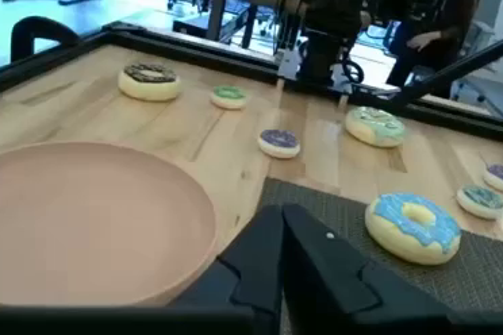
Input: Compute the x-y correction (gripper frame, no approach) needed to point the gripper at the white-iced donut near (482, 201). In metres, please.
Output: Right: 0.247 m, down: 0.158 m.
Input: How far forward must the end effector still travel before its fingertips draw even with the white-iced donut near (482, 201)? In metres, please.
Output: ~0.331 m.
